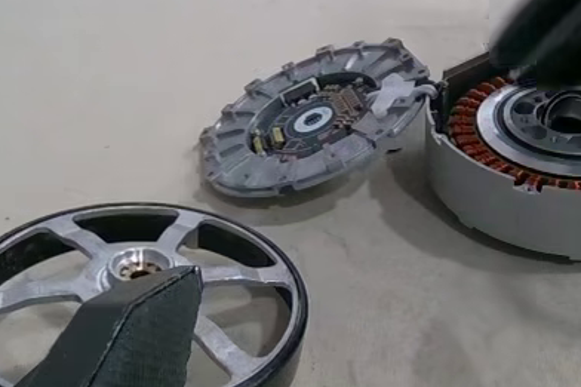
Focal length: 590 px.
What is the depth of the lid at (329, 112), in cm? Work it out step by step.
Physical size ≈ 9.0 cm
Opposite edges: (205, 173), (426, 66)
Size in the image = √((426 − 205)² + (173 − 66)²) = 246 px
Depth = focal length × physical size / size in the image = 590 × 9.0 / 246 = 21.6 cm
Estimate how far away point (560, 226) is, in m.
0.167
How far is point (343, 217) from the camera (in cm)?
19.3
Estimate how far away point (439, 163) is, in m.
0.188
